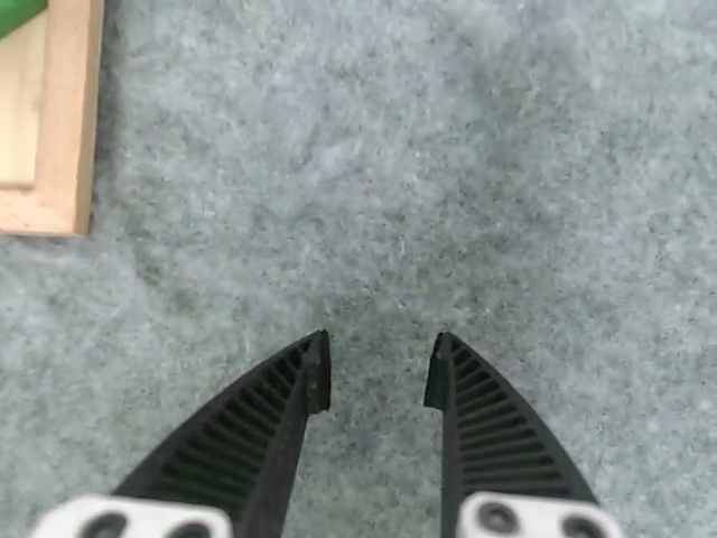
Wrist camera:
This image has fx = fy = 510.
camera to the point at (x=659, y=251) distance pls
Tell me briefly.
The point at (x=659, y=251) sits 149 mm from the camera.
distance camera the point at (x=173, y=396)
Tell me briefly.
The point at (x=173, y=396) lies at roughly 124 mm from the camera.
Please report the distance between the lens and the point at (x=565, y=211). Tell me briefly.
From the lens, the point at (x=565, y=211) is about 146 mm away.
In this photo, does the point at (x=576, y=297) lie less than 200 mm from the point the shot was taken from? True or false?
true
